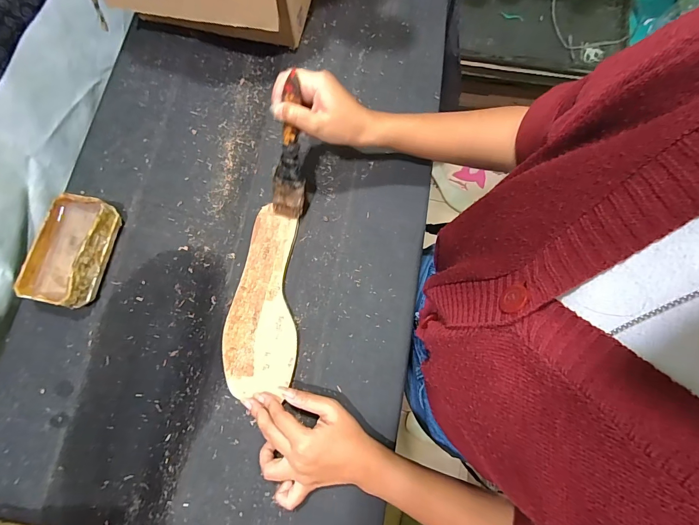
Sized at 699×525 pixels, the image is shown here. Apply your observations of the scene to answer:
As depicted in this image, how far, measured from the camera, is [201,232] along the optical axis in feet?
1.526

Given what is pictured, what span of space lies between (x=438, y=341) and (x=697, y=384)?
6.21 inches

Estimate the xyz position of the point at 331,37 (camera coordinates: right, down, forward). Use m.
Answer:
(-0.026, -0.327, 0.502)

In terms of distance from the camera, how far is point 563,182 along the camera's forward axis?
21.3 cm

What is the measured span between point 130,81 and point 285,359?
445 millimetres

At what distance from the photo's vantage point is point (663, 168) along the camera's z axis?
0.172 metres

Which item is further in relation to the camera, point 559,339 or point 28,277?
point 28,277

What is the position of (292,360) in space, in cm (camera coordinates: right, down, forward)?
(-6.5, 11.1, 39.1)

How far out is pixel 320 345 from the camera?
40.3 centimetres

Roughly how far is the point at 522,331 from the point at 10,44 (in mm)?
810

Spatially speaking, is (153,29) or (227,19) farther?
(153,29)

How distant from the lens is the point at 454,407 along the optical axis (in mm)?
265

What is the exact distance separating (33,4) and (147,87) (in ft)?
0.934

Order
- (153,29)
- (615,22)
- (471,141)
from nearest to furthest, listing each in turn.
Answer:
(471,141)
(153,29)
(615,22)

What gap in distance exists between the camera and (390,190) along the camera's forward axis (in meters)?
0.450

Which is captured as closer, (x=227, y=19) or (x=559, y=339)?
(x=559, y=339)

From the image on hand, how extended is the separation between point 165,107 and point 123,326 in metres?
0.297

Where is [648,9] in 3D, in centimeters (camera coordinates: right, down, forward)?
(71.5, -60.5, 82.3)

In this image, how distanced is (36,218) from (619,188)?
83.0cm

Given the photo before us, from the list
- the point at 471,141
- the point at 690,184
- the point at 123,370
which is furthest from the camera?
the point at 123,370

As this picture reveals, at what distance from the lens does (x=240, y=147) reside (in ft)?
1.628

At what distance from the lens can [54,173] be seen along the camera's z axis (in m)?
0.640

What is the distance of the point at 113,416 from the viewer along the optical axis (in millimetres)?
407
